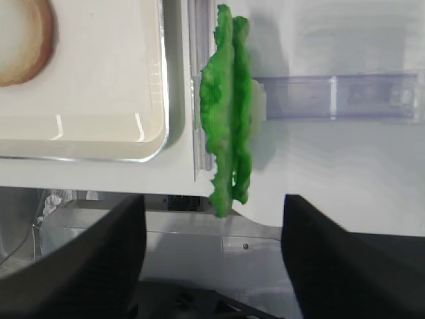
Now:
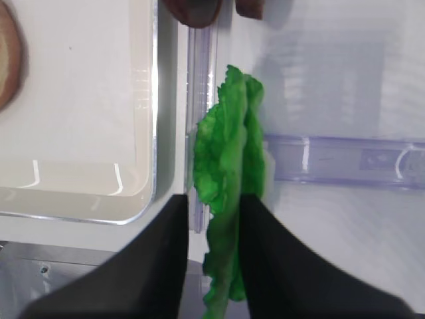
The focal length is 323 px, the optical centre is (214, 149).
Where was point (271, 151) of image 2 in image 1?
[266, 90]
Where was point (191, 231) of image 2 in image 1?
[202, 170]
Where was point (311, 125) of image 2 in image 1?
[301, 67]
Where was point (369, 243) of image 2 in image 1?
[361, 172]
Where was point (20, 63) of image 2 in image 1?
[51, 30]
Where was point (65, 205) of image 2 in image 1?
[95, 150]
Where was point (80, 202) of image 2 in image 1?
[107, 147]
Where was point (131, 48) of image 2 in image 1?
[142, 10]
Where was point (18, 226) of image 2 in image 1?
[58, 174]
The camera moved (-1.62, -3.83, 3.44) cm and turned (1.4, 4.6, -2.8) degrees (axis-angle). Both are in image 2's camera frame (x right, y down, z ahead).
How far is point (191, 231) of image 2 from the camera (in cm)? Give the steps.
Match in image 1: (202, 170)
Lens distortion: small
Without the rotation = (202, 170) rotated by (-1.4, -4.6, 2.8) degrees = (175, 177)
Parallax in y = 177 - 231 = -54 px
Pixels from centre = 177 - 149 = 28 px
Depth = (focal length * move down - pixels from centre * move ahead) / parallax = (323 * (-3.83) - 28 * 3.44) / (-54) = (-1237.09 - 96.32) / (-54) = -1333.41 / (-54) = 24.7 cm
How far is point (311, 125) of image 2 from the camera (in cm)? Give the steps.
Match in image 1: (301, 67)
Lens distortion: small
Without the rotation = (301, 67) rotated by (-1.4, -4.6, 2.8) degrees = (277, 80)
Parallax in y = 80 - 125 = -45 px
Pixels from centre = 80 - 149 = -69 px
Depth = (focal length * move down - pixels from centre * move ahead) / parallax = (323 * (-3.83) - (-69) * 3.44) / (-45) = (-1237.09 - (-237.36)) / (-45) = -999.73 / (-45) = 22.2 cm
